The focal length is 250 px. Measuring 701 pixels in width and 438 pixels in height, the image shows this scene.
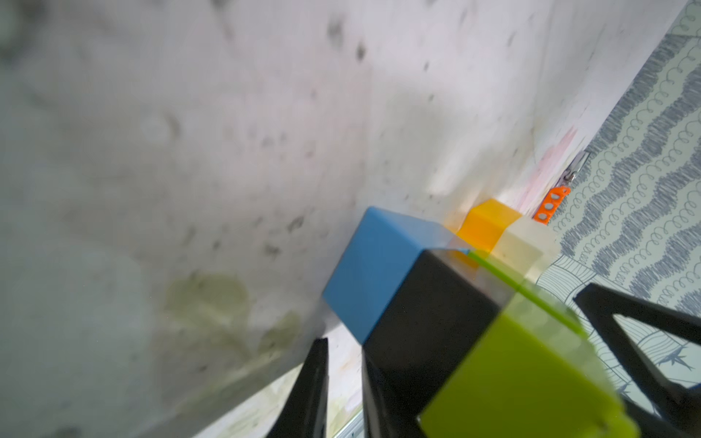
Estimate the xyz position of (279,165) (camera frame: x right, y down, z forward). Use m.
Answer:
(-0.012, -0.008, 0.044)

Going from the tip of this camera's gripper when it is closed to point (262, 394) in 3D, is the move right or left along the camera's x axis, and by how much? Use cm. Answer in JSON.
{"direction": "left", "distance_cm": 2.9}

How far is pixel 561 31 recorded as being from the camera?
96 millimetres

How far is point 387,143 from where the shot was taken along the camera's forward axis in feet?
0.201

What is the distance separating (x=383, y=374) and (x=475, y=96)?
0.271ft

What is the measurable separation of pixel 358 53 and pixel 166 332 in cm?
6.0

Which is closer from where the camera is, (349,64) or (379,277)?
(349,64)

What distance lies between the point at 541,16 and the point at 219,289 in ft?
0.395

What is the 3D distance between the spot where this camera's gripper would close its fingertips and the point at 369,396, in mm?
25

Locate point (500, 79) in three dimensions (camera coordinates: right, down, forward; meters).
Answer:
(0.053, -0.042, 0.083)

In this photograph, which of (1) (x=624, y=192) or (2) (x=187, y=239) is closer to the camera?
(2) (x=187, y=239)

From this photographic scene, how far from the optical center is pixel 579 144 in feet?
1.032

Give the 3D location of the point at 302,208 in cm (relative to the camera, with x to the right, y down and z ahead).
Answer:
(-0.9, -0.1, 5.3)

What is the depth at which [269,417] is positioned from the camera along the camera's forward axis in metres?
0.099

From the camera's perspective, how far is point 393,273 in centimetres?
6.6

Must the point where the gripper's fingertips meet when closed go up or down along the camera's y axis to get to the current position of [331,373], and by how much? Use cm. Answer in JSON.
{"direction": "down", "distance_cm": 2.3}

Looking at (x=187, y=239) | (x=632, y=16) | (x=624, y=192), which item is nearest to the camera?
(x=187, y=239)

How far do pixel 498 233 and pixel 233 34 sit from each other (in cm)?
13.5

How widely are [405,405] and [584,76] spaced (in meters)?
0.211

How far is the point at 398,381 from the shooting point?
6.5cm

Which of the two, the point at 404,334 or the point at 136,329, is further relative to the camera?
the point at 404,334

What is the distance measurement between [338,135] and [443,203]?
0.072 meters

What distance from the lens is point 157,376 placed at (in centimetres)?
5.1

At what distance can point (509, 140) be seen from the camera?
0.122m

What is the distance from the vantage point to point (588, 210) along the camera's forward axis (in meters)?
0.469

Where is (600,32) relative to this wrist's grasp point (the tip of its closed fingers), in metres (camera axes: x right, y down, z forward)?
(0.136, -0.141, 0.035)

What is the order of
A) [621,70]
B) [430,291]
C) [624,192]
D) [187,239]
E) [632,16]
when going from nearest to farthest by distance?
1. [187,239]
2. [430,291]
3. [632,16]
4. [621,70]
5. [624,192]
